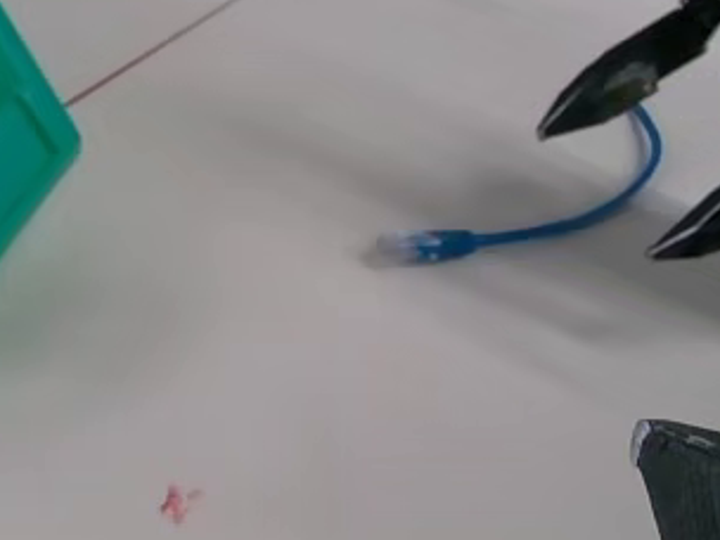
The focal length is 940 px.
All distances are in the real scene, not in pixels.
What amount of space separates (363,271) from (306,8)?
0.663 ft

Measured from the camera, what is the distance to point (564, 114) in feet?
1.189

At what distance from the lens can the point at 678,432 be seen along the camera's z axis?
100mm

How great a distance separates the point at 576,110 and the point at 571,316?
0.076m

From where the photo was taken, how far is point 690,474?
3.74 inches

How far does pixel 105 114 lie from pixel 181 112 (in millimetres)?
33

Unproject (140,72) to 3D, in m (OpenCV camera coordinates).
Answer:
(-0.093, -0.084, 0.401)

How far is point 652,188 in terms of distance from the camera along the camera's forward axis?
0.425 metres

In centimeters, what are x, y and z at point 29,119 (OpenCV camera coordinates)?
(-10.0, -4.6, 28.0)

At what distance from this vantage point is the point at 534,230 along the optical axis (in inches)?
14.89

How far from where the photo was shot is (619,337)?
0.345 meters

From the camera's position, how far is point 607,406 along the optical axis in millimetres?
319

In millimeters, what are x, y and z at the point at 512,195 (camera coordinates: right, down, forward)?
(60, -29, 395)

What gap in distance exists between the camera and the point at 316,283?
32.4 centimetres

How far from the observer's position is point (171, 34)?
43.0cm
